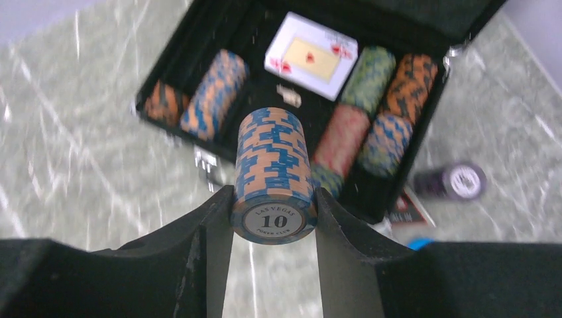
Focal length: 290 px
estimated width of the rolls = 4.0cm
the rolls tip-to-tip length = 9.7cm
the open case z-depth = 35.0cm
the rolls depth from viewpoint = 30.0cm
